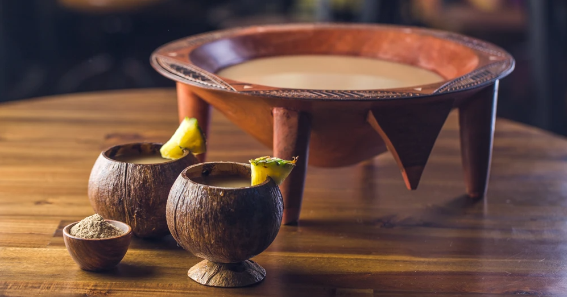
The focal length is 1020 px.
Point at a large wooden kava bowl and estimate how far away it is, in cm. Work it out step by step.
Location: (344, 109)
Opposite edges: (154, 66), (495, 109)
Size in pixels = √((495 - 154)² + (109 - 66)²) = 344 px
True size ≈ 41.3 cm
Distance = focal length × true size / size in pixels = 1020 × 41.3 / 344 = 122.5 cm
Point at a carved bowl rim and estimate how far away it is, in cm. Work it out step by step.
Location: (207, 79)
Opposite edges: (150, 60), (514, 65)
Size in pixels = √((514 - 150)² + (65 - 60)²) = 364 px
True size ≈ 43.8 cm
Distance = focal length × true size / size in pixels = 1020 × 43.8 / 364 = 122.7 cm
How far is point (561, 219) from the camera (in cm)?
124.4
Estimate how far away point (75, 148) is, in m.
1.47
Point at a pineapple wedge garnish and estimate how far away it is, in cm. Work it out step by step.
Location: (270, 169)
Opposite edges: (252, 172), (294, 165)
Size in pixels = √((294 - 252)² + (172 - 165)²) = 43 px
True size ≈ 4.3 cm
Distance = focal length × true size / size in pixels = 1020 × 4.3 / 43 = 102.0 cm
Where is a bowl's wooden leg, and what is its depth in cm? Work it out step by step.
Location: (478, 138)
Opposite edges: (474, 197), (483, 89)
Size in pixels = √((483 - 474)² + (197 - 89)²) = 108 px
True size ≈ 13.7 cm
Distance = focal length × true size / size in pixels = 1020 × 13.7 / 108 = 129.4 cm
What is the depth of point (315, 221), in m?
1.23
